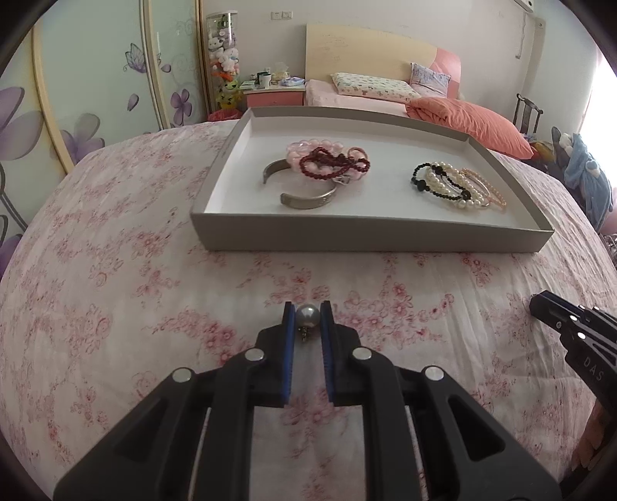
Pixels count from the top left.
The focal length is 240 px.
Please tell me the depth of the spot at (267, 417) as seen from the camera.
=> Approx. 9.3 centimeters.
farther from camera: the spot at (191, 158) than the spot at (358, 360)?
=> Yes.
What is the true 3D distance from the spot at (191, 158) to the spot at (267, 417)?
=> Approx. 26.6 centimeters.
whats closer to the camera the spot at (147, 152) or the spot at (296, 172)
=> The spot at (296, 172).
